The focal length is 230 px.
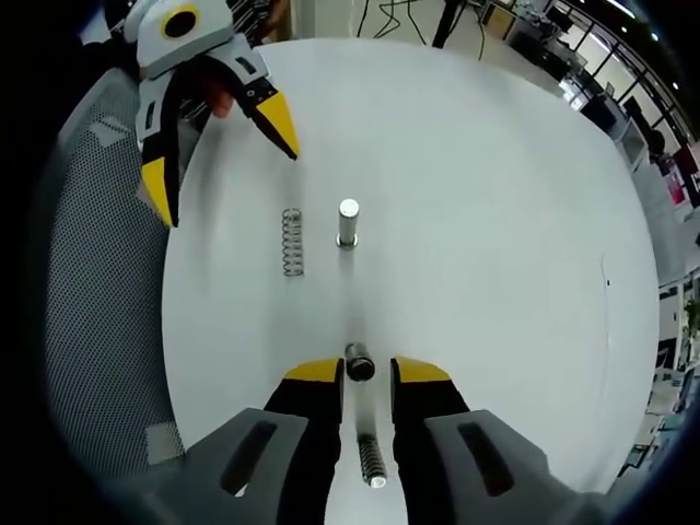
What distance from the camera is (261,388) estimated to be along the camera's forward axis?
150 millimetres

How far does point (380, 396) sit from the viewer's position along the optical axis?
0.155 metres

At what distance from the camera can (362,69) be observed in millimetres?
257

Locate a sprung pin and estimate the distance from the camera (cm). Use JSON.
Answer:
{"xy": [360, 364], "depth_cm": 10.8}

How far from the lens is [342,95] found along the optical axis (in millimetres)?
235

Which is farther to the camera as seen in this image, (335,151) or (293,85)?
(293,85)

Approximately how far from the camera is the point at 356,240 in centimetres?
18.5

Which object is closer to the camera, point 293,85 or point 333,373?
point 333,373

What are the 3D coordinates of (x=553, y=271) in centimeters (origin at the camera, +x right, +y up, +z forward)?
(22.2, -1.3, 19.3)

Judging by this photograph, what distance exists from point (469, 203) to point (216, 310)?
0.822ft

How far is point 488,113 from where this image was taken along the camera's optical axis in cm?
25.2

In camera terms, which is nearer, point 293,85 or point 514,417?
point 514,417

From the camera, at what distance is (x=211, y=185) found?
0.195m

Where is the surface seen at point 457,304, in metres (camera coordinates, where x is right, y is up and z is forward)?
(0.083, -0.037, 0.177)

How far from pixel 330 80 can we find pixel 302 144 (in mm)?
134

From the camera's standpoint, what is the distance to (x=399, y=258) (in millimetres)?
185

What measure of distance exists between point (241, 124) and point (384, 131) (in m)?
0.171

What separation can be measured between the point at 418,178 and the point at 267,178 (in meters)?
0.143
